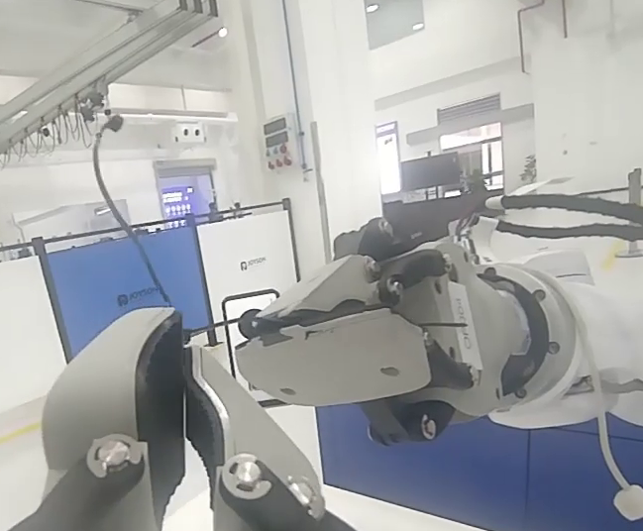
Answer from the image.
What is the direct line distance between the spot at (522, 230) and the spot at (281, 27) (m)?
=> 5.0
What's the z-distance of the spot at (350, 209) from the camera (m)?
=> 5.2
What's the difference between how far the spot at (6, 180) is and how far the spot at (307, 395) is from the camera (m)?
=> 4.6
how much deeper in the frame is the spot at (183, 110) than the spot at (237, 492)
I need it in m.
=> 5.6
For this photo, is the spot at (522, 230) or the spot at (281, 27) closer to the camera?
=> spot at (522, 230)
